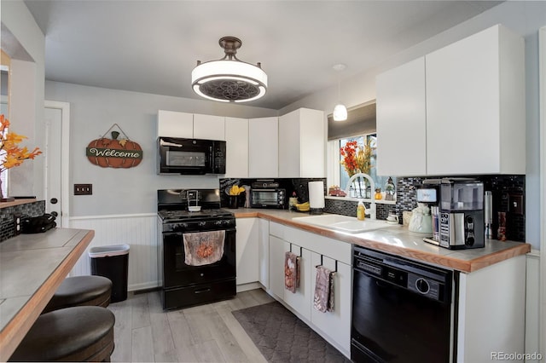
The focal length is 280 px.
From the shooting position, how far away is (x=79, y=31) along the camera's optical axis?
198cm

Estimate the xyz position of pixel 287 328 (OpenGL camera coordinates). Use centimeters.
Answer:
(12, -127, -238)

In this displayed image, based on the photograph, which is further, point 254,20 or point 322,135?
point 322,135

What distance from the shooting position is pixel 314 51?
2287 mm

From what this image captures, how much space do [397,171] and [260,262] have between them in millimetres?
1855

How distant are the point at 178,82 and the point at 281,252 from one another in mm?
2111

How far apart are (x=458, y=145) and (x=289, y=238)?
60.4 inches

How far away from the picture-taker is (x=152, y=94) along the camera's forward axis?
11.2ft

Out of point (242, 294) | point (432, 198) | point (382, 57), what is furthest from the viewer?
point (242, 294)

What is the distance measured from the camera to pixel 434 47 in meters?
2.10

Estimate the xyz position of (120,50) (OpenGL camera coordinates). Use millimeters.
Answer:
(-1246, 1071, -2264)

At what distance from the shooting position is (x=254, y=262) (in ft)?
10.4

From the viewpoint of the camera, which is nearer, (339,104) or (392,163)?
(392,163)

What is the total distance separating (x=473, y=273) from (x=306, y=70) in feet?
7.03

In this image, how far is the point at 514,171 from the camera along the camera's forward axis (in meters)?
1.53

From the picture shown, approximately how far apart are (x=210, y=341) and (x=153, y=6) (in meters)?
2.41

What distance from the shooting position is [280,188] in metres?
3.58

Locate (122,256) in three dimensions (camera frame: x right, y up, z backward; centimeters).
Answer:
(-158, -79, -291)

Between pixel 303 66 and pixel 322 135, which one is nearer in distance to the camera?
pixel 303 66

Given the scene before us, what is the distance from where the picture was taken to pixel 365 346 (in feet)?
5.86

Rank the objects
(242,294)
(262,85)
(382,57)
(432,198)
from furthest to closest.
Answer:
(242,294)
(382,57)
(262,85)
(432,198)

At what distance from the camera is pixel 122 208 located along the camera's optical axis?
324 cm

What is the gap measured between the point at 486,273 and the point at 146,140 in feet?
11.2
